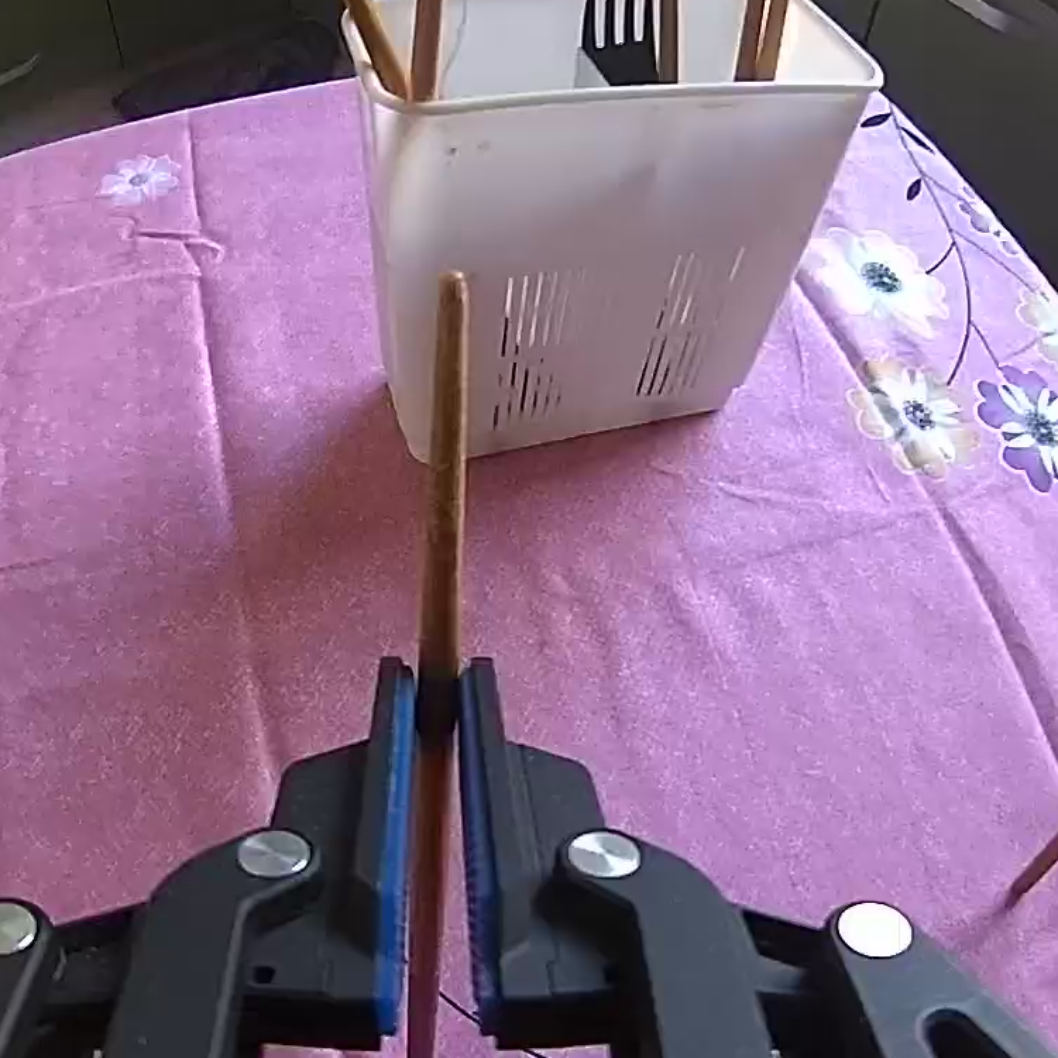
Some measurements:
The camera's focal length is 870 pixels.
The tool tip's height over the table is 5.5 inches.
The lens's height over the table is 10.5 inches.
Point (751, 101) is 6.0 inches above the table.
